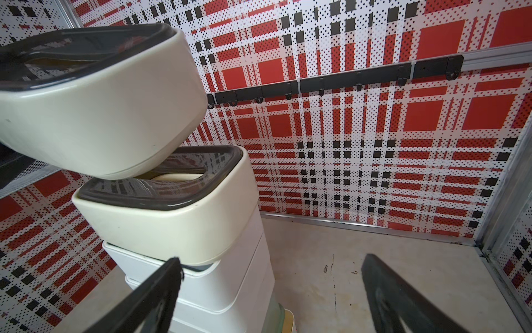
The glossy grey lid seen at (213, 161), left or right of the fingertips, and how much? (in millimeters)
Looks like 62 millimeters to the left.
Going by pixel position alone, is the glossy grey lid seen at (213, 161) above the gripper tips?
Yes.
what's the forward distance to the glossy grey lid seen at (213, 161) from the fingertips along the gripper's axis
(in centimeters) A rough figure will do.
12 centimeters in the pointing direction.
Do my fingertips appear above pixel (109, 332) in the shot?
Yes.
